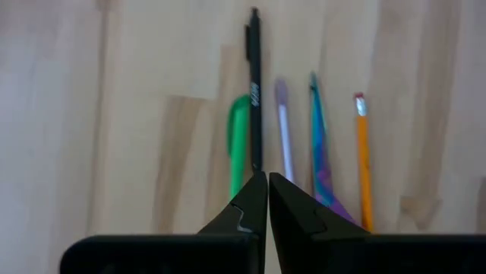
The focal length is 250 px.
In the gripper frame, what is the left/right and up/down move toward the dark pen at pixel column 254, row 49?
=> 0.3cm to the left and 5.6cm up should do it.
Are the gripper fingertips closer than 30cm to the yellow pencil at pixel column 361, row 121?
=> yes
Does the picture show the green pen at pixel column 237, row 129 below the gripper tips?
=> No.
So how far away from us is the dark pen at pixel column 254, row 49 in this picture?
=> Estimated at 21.5cm.
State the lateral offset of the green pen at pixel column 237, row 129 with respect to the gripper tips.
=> Maybe 1.7cm to the left.
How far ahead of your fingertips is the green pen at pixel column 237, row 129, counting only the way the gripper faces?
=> About 10.9cm.
